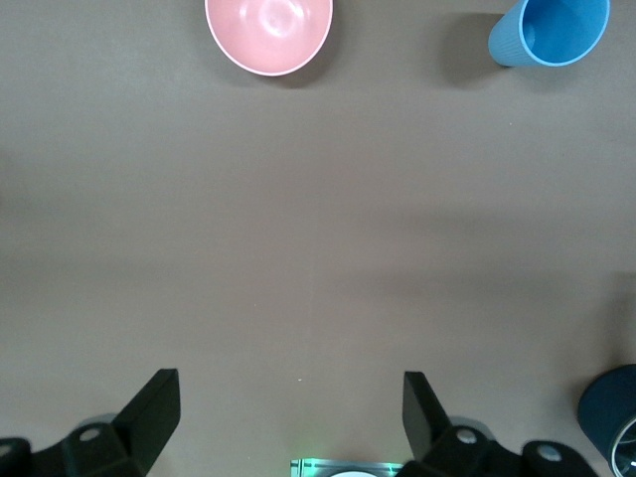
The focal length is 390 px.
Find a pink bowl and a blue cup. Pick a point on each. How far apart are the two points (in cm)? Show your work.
Pink bowl: at (270, 37), depth ≈ 44.7 cm
Blue cup: at (542, 32), depth ≈ 44.1 cm
Offset across the image ≈ 31.5 cm
Depth offset = 44.7 − 44.1 = 0.6 cm
Distance = √(offset across the image² + depth offset²) = √(31.5² + 0.6²) = 31.5 cm
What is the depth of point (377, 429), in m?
0.629
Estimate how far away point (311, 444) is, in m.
0.640
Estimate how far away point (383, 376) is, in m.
0.597
